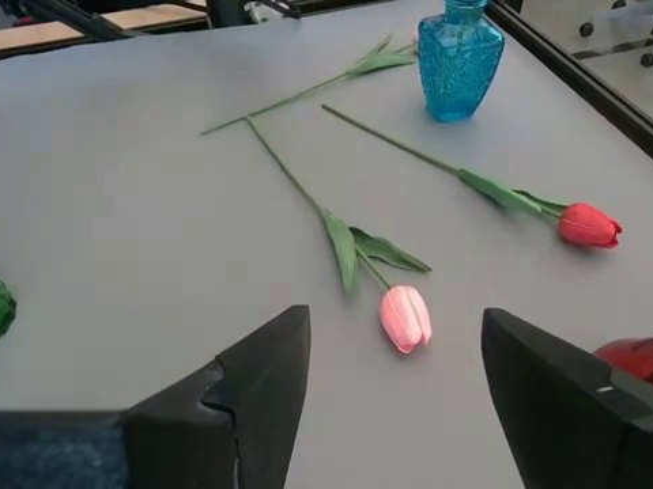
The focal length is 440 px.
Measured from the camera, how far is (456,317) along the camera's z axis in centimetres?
32.1

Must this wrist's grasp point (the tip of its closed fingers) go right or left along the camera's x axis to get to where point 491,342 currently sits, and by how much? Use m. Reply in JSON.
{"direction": "right", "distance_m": 0.019}

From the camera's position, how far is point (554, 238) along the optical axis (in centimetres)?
35.9

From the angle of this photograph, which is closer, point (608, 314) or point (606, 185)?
point (608, 314)

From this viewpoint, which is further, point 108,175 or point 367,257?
point 108,175

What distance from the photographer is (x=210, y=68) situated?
57.5 cm

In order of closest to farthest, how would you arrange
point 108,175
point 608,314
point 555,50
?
point 608,314, point 108,175, point 555,50

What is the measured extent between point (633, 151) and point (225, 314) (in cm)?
42.1

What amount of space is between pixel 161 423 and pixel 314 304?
30.0 cm

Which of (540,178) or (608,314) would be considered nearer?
(608,314)

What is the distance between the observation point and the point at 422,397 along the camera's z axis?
285 mm

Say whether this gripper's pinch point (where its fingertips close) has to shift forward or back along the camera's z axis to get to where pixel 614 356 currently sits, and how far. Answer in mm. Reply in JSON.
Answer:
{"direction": "forward", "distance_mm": 142}

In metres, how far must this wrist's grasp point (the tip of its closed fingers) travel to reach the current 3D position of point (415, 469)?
0.193

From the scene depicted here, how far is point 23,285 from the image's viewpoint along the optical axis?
1.239ft

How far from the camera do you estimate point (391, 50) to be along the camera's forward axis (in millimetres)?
562

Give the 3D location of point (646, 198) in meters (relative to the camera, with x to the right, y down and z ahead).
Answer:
(0.293, -0.042, 0.378)

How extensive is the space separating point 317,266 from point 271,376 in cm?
29.0

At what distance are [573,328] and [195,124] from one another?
1.403 feet

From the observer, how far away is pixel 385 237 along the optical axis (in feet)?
1.235

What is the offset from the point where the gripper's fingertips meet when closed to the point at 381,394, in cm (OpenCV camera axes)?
(1.8, 8.1, 18.1)

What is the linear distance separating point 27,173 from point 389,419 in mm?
438

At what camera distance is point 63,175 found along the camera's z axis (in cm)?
46.4

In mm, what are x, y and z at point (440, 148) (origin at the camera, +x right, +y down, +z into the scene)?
(118, -99, 446)

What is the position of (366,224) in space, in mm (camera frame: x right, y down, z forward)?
(36, -17, 387)

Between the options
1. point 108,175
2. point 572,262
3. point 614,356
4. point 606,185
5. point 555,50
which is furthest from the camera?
point 555,50

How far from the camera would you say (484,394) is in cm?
28.2

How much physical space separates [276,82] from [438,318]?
36.8 centimetres
